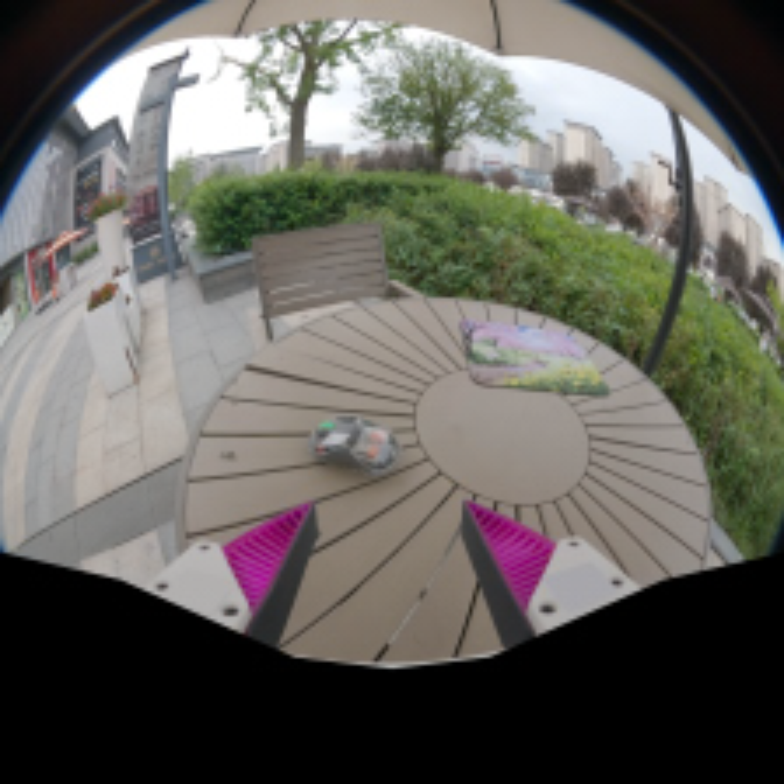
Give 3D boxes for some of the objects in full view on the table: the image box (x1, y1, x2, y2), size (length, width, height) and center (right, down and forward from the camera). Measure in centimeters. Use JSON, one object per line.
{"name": "toy car", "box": [312, 416, 399, 472], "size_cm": [9.7, 4.9, 2.9], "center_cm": [-4.2, 5.9, 33.0]}

